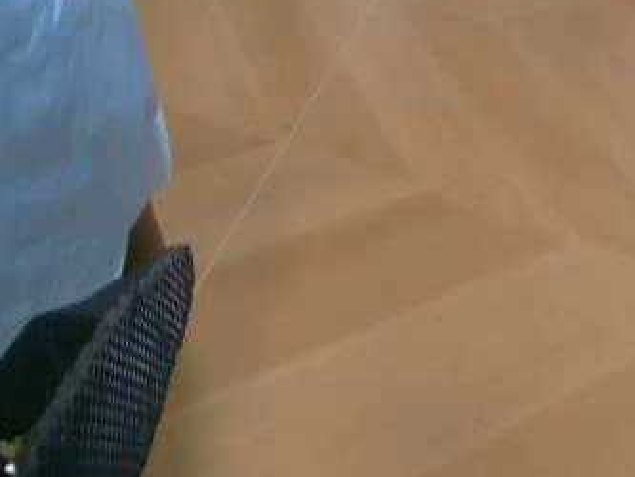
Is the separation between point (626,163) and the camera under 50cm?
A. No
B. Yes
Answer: A
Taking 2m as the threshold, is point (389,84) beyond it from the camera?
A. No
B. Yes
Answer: A
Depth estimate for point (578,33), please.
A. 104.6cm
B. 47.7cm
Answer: A
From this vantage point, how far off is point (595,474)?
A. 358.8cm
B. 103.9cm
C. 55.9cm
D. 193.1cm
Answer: C
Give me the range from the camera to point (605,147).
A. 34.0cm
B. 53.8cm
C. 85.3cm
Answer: C
